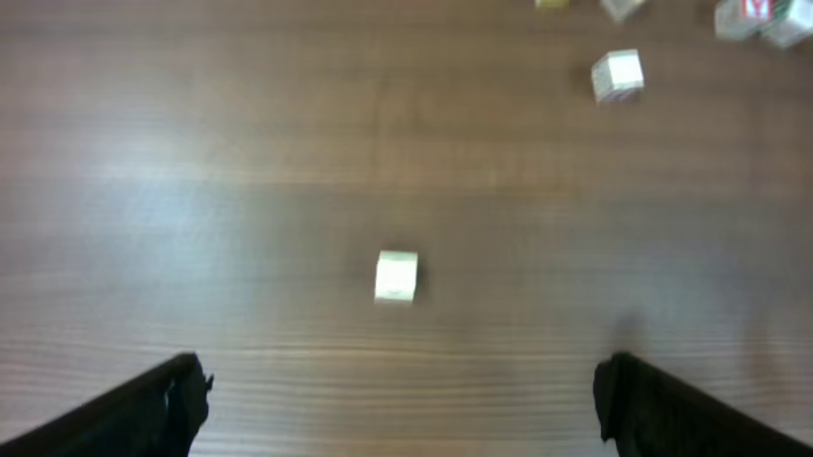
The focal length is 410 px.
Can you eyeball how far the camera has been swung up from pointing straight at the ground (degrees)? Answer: 9°.
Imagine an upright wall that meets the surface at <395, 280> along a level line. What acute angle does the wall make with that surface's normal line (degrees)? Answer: 4°.
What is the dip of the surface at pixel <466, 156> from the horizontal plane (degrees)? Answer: 0°.
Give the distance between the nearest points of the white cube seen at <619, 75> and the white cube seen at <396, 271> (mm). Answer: 228mm.
